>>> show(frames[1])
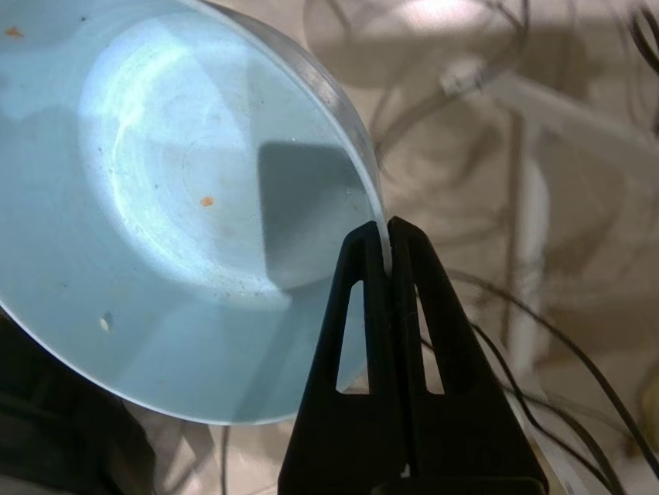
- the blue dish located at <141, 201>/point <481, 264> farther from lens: point <481, 264>
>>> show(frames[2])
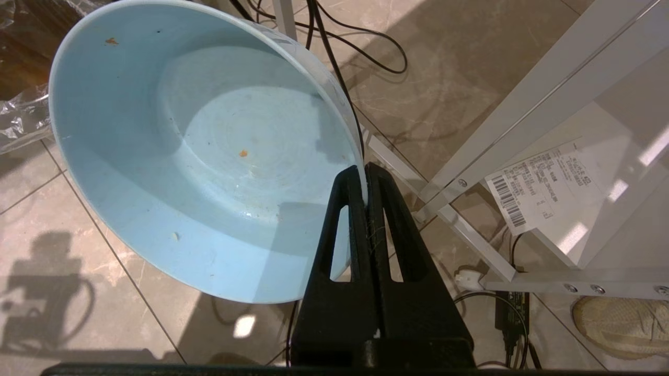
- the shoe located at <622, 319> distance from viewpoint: 65 centimetres
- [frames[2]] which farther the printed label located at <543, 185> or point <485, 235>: point <485, 235>
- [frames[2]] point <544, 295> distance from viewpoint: 70 centimetres
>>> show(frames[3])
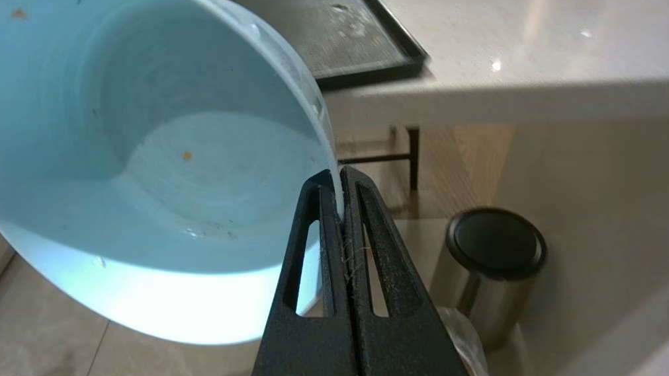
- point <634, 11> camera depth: 46 centimetres
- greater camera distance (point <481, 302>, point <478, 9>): point <481, 302>
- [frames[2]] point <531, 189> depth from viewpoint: 42 centimetres
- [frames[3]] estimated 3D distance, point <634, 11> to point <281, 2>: 38 centimetres
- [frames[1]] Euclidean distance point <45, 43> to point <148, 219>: 6 centimetres
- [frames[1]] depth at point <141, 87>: 15 centimetres
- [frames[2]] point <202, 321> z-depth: 65 centimetres
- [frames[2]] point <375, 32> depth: 84 centimetres
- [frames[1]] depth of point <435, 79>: 58 centimetres
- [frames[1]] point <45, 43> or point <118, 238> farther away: point <118, 238>
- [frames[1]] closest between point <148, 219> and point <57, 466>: point <148, 219>
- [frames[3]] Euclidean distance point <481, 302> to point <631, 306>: 29 centimetres
